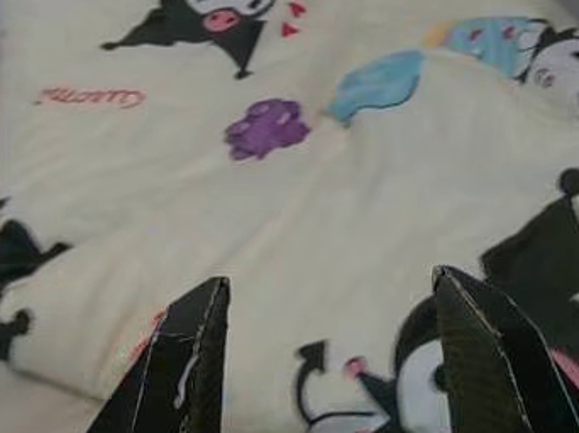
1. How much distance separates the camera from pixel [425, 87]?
50.1 centimeters
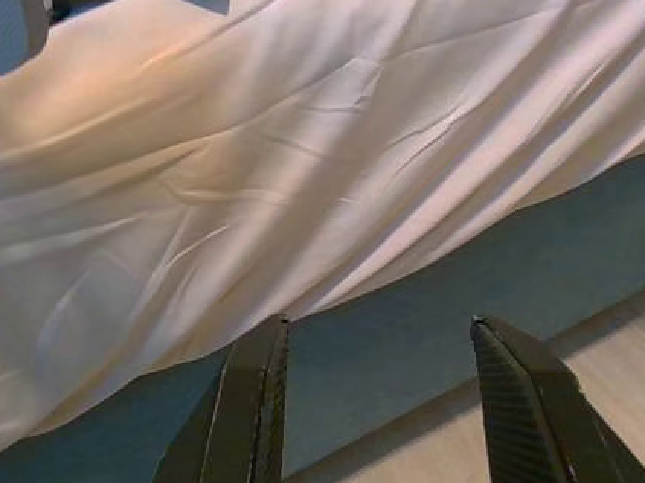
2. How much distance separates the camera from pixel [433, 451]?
63.2 centimeters
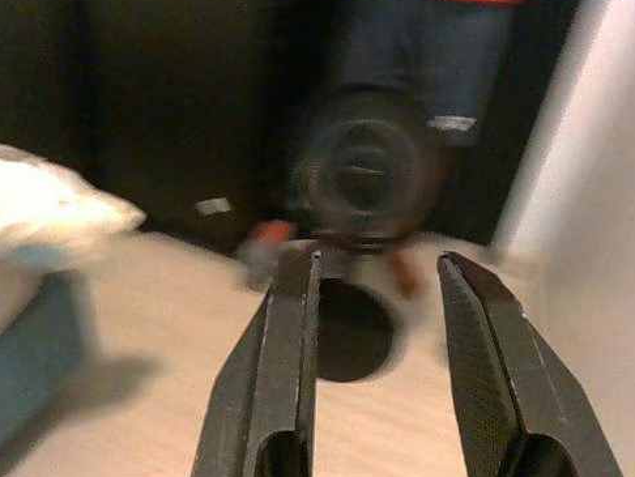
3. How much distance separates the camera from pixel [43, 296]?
88.7 centimeters
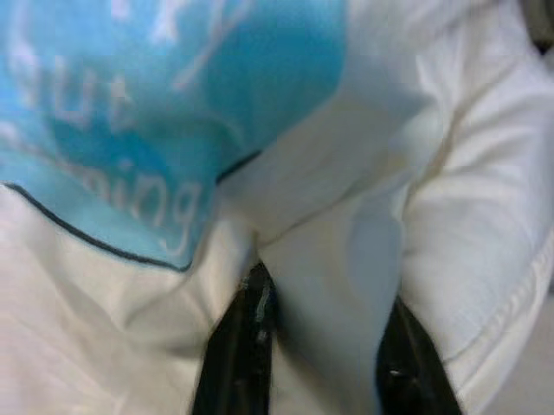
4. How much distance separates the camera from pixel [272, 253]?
9.0 centimeters
